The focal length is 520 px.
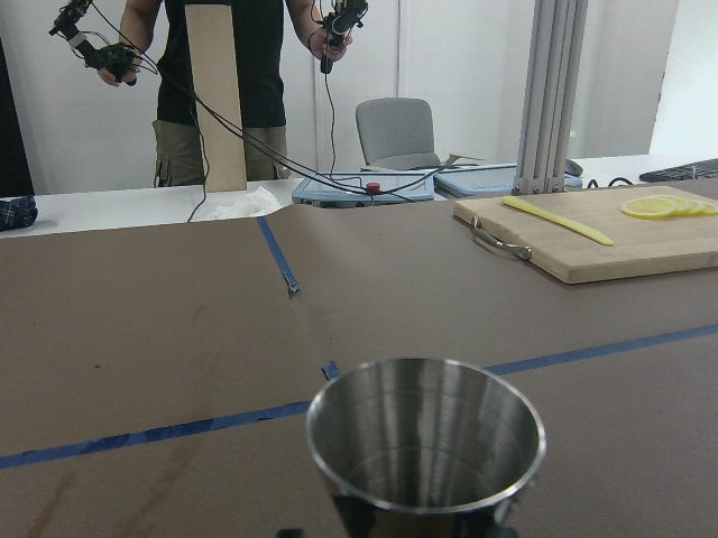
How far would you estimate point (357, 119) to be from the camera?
216.4 cm

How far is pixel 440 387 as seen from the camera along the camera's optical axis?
130mm

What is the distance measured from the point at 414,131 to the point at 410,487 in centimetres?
229.9

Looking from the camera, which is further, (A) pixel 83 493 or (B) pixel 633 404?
(B) pixel 633 404

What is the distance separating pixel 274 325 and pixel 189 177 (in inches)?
50.20

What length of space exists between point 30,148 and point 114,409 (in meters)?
2.279

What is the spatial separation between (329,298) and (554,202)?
1.186 feet

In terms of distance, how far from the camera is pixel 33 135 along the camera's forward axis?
212.6 centimetres

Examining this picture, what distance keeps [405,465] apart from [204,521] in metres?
0.134

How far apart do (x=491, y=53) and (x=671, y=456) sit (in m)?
2.758

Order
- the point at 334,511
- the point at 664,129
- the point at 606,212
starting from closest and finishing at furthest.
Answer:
the point at 334,511 → the point at 606,212 → the point at 664,129

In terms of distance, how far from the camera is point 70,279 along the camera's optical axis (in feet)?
1.573

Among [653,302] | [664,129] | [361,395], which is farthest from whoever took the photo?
[664,129]

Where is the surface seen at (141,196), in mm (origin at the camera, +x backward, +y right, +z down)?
(-1185, -494, -171)

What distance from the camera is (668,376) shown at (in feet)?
1.077

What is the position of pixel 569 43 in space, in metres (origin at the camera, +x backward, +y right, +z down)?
(-0.667, 0.268, -0.293)

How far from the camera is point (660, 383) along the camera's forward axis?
0.321m

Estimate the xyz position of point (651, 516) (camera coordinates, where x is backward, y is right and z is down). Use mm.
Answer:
(-228, 128, 107)

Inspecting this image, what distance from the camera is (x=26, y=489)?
244 millimetres

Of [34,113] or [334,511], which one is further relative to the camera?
[34,113]

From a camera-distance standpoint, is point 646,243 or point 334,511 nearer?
point 334,511

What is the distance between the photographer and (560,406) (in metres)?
0.301

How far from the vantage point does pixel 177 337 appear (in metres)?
0.377
